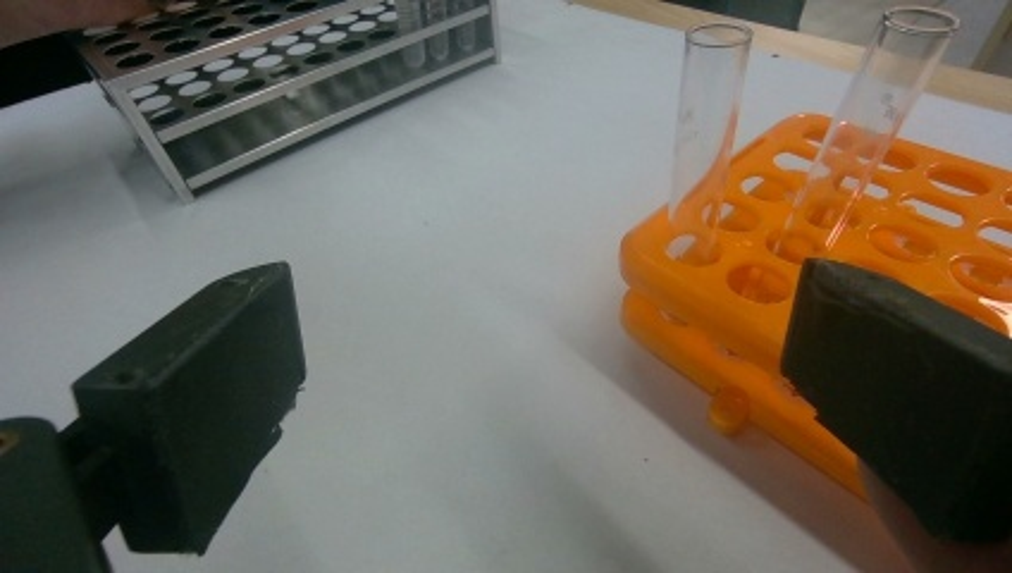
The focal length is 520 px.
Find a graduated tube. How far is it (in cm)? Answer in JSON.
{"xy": [719, 41], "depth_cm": 12.2}
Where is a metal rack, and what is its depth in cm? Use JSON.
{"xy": [230, 77], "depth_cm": 30.5}
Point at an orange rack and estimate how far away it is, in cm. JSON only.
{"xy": [924, 235], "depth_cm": 16.0}
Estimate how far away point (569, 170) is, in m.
0.29
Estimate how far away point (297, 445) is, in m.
0.18
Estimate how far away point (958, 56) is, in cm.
180.0
